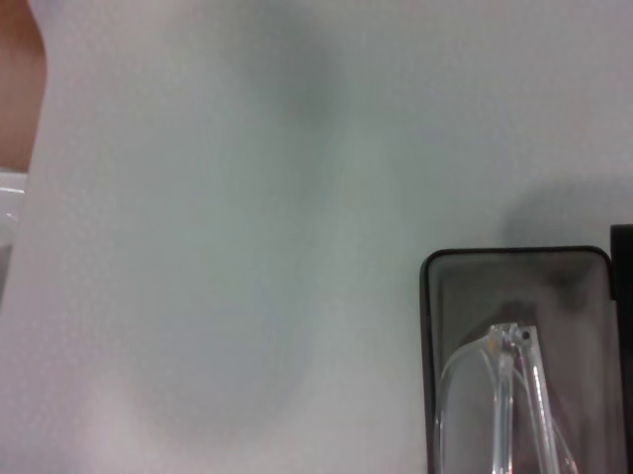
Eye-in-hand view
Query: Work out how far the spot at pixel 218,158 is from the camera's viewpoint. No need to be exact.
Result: 238 millimeters
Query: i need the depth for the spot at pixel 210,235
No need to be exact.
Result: 235 millimeters
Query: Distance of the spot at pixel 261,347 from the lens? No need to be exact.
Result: 231 millimeters
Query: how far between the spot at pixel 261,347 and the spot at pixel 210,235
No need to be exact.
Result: 48 millimeters
